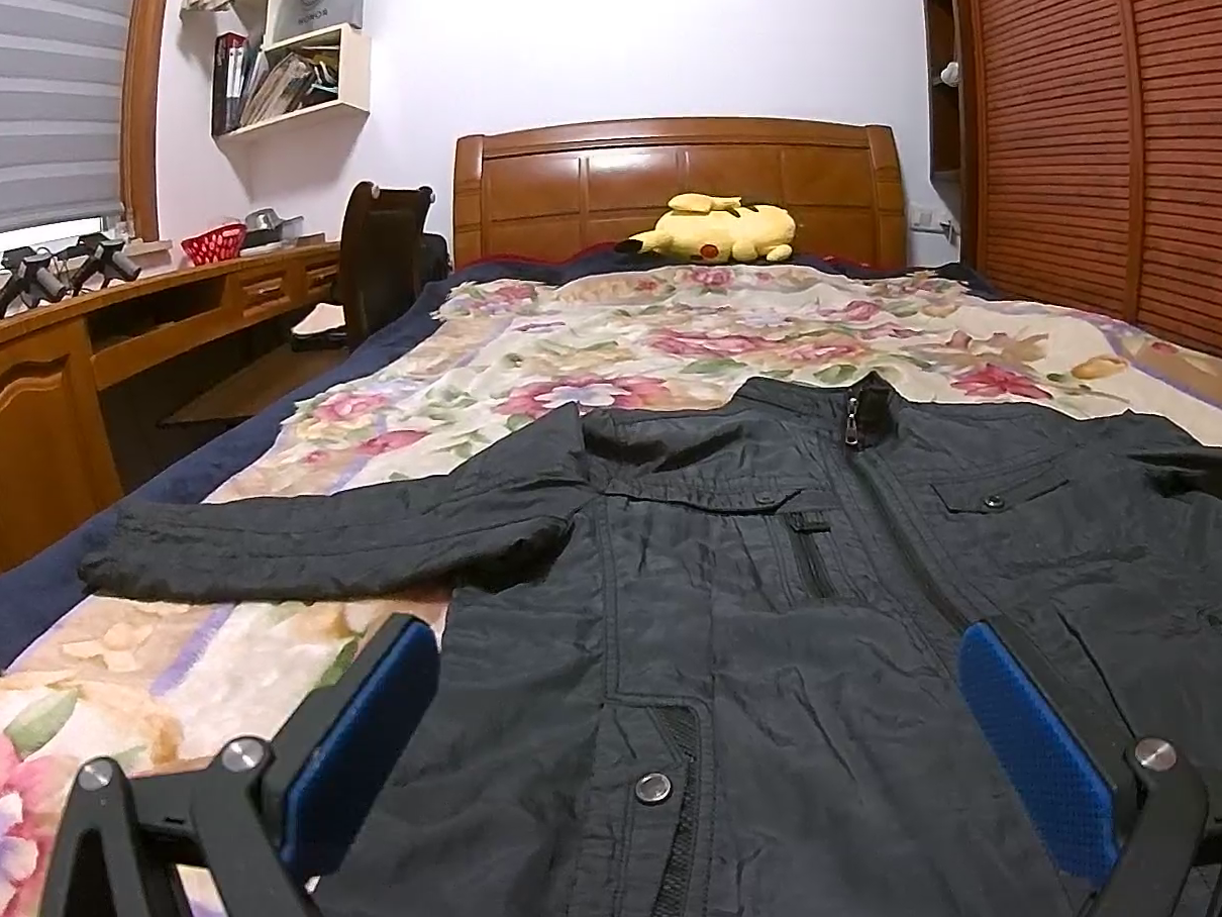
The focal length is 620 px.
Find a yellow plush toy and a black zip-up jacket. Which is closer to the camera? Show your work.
Yellow plush toy: pixel (718, 230), depth ~ 166.5 cm
Black zip-up jacket: pixel (758, 599), depth ~ 33.0 cm
Comparison: 33.0 < 166.5
Closer: black zip-up jacket
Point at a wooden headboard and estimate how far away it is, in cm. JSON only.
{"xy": [678, 175], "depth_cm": 182.2}
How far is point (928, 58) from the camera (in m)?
1.81
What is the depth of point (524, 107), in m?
1.78
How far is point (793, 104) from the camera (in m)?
1.86
